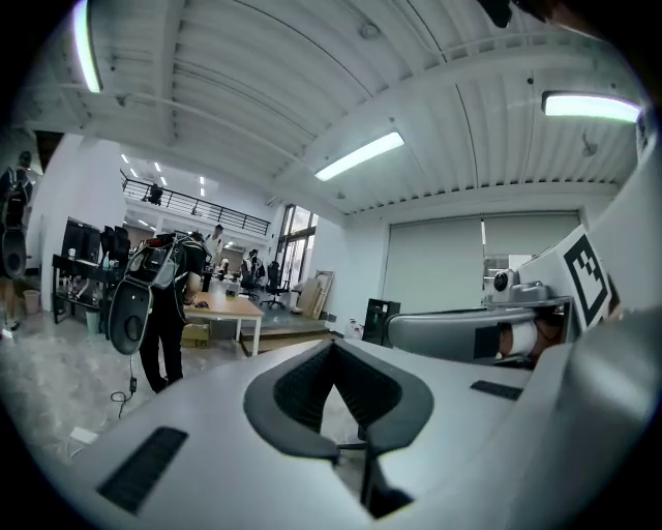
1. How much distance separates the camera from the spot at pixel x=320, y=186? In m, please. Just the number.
2.71
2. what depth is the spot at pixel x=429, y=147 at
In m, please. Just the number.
1.39
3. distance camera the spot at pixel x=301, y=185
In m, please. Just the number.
2.75
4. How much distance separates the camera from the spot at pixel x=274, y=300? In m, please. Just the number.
4.01
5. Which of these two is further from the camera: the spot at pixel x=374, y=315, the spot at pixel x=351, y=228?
spot at pixel x=351, y=228
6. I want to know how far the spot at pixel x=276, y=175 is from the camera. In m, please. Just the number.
2.43
